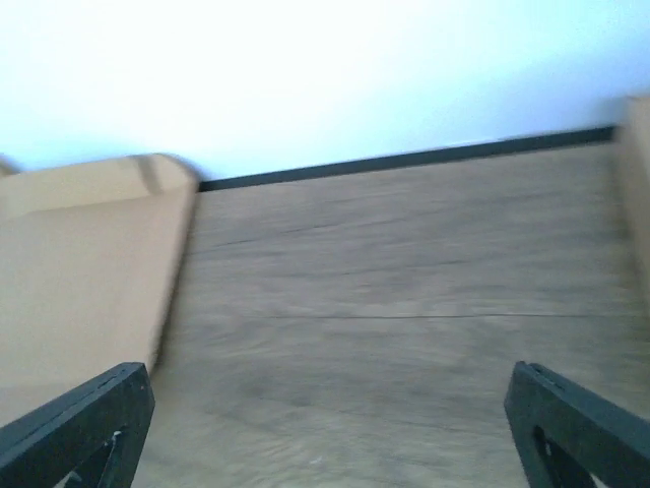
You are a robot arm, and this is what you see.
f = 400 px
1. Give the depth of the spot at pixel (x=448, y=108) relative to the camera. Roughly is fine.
Approx. 16 in.
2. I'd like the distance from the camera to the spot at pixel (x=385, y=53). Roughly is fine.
Approx. 14 in.
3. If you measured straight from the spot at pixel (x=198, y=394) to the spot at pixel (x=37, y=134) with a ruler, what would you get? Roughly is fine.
Approx. 17 in.
